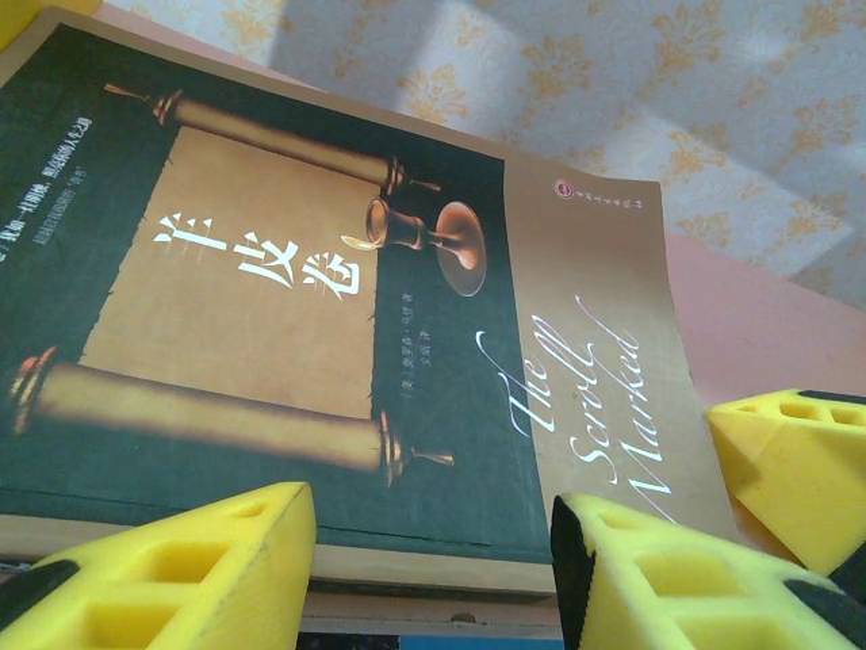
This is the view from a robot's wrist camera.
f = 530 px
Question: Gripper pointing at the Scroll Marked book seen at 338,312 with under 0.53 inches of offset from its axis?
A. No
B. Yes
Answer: A

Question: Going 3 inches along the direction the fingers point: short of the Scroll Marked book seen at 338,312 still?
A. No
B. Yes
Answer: A

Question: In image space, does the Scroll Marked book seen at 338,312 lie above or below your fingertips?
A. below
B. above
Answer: B

